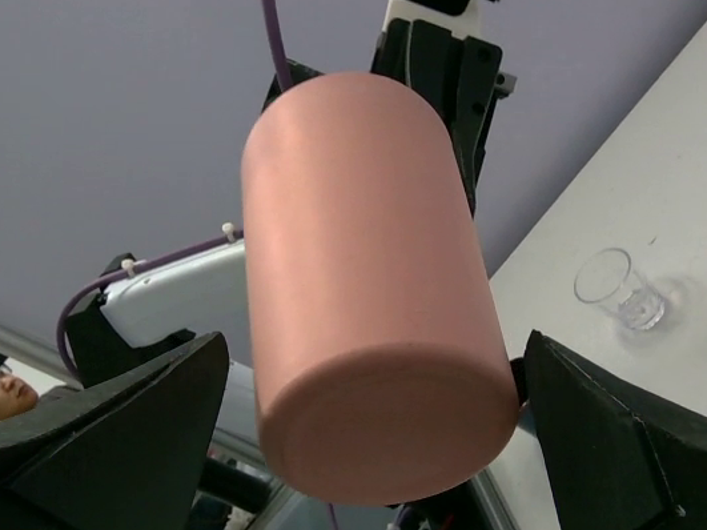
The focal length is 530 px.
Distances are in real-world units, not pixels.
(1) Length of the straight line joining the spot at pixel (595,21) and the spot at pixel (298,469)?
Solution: 812 mm
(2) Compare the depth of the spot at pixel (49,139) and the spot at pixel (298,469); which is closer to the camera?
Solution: the spot at pixel (298,469)
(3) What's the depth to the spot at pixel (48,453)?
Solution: 78 mm
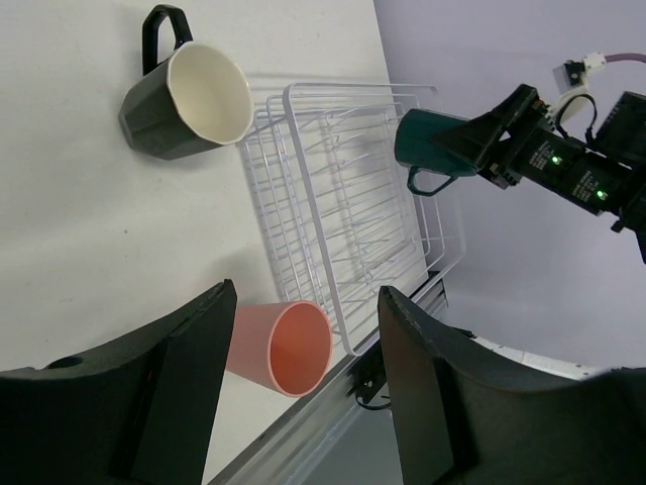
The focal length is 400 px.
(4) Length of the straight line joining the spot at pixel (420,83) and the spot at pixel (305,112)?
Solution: 332 mm
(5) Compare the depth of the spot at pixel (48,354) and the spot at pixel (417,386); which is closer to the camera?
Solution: the spot at pixel (417,386)
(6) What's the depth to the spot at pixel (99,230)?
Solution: 352 mm
